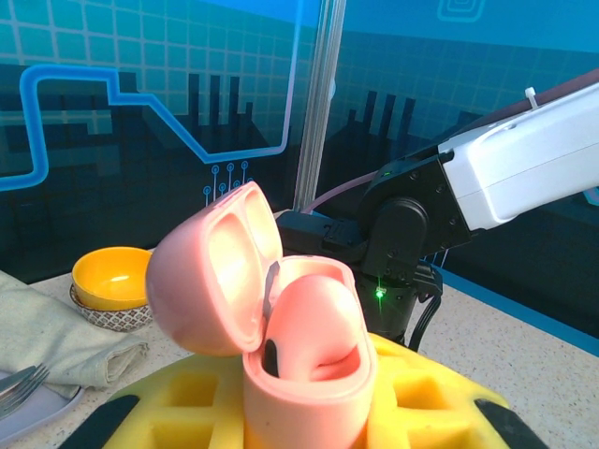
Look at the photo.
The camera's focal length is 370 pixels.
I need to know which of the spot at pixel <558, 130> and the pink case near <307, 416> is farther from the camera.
spot at pixel <558, 130>
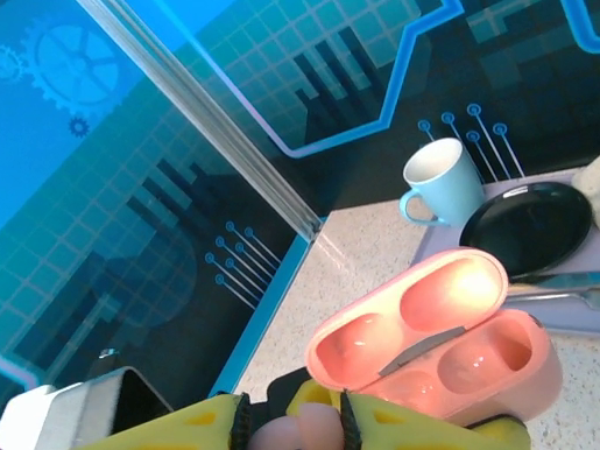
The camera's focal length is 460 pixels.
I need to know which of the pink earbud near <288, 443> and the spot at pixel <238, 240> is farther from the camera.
spot at pixel <238, 240>
